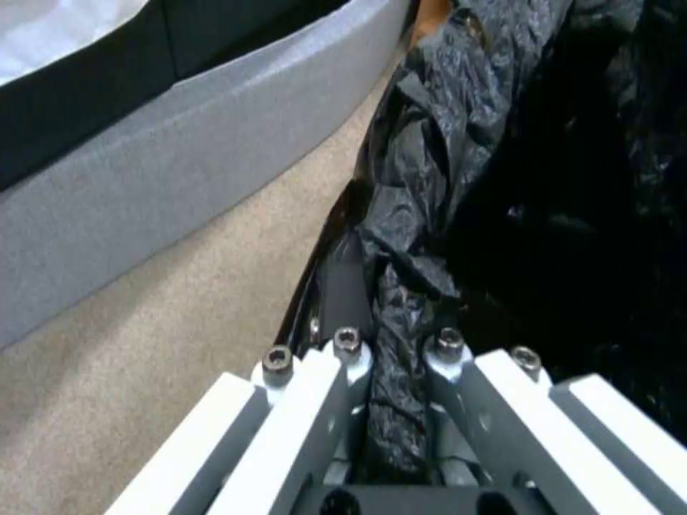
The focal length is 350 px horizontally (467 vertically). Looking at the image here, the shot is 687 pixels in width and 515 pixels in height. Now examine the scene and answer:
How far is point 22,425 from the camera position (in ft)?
1.334

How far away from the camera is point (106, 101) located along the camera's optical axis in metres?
0.384

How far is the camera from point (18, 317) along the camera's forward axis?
0.427 metres

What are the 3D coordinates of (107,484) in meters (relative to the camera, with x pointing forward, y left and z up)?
(0.395, 0.272, -0.197)

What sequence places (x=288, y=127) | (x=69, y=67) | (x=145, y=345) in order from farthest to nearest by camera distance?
(x=288, y=127)
(x=145, y=345)
(x=69, y=67)

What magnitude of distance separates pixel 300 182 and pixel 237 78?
201 millimetres

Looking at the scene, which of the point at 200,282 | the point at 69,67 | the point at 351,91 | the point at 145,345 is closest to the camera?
the point at 69,67

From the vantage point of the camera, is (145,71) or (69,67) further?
(145,71)

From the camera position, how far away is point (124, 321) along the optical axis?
48.7 cm

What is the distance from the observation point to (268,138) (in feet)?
1.961

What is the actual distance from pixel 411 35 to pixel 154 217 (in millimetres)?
765

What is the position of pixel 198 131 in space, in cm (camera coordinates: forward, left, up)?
(48.5, 20.4, 13.1)

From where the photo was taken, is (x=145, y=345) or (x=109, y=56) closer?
(x=109, y=56)

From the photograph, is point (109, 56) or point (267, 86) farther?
point (267, 86)

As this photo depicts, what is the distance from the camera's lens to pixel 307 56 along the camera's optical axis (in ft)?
1.897

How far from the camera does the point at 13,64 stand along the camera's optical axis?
0.874ft

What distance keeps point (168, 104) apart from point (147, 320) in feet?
0.744

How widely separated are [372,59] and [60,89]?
0.594 meters

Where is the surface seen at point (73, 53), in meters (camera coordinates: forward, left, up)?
(0.294, 0.232, 0.130)

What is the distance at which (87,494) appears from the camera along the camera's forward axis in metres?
0.387

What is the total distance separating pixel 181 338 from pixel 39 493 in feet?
0.618

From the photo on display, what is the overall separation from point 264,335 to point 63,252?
10.36 inches

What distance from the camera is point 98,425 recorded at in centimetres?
42.0
